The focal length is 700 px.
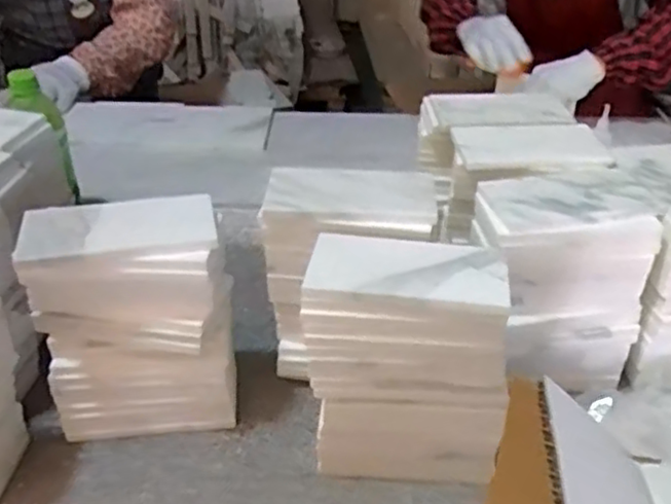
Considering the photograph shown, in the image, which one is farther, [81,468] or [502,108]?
[502,108]

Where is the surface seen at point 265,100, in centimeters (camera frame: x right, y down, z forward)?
(-17.5, -38.2, 178.2)

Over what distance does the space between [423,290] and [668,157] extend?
1.159 feet

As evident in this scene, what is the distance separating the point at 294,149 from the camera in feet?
3.819

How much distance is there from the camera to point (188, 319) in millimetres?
584

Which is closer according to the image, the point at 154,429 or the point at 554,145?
the point at 154,429

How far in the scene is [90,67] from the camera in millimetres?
1349

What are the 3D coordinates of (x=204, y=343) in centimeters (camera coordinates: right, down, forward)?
(-11.1, 7.8, 60.7)

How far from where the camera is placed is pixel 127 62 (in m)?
1.396

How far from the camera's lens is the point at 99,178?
103.7 centimetres

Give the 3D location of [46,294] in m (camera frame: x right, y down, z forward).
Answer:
(-0.237, 0.035, 0.589)

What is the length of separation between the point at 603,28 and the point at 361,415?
1132 millimetres

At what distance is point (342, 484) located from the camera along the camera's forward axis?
24.27 inches

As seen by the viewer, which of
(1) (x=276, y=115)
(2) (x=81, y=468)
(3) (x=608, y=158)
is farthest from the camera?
(1) (x=276, y=115)

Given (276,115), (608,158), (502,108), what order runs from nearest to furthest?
(608,158), (502,108), (276,115)

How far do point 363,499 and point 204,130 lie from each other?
820 mm

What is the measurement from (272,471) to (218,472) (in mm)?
47

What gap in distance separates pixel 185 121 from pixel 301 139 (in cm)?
23.4

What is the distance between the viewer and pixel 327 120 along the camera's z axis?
1167mm

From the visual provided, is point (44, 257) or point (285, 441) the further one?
point (285, 441)

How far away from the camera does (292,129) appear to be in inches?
45.85

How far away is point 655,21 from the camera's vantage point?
3.896ft

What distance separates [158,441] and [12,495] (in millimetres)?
122
